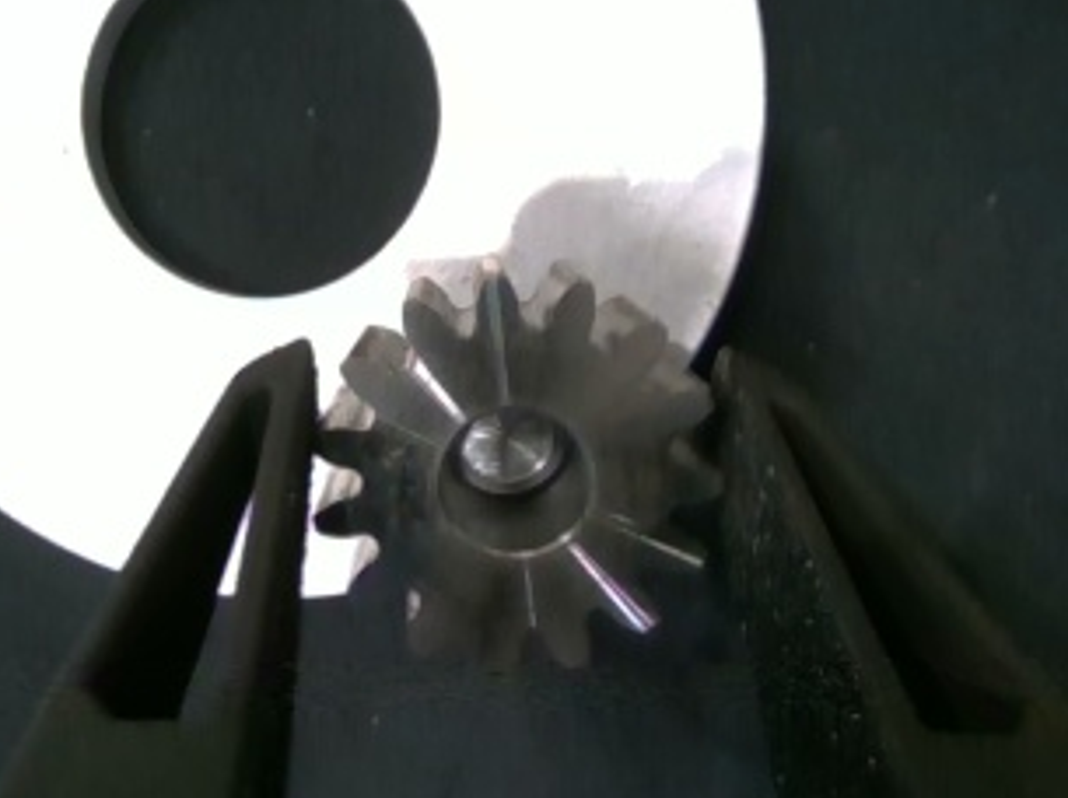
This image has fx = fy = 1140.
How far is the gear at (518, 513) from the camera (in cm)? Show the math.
Real size ≈ 3.8 cm
Edges: (518, 295), (518, 659)
Apparent size = 659 − 295 = 364 px
Distance from the camera = focal length × real size / apparent size = 1140 × 3.8 / 364 = 11.9 cm
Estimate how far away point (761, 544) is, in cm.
10.4
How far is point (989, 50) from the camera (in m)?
0.157
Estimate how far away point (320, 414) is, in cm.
12.1
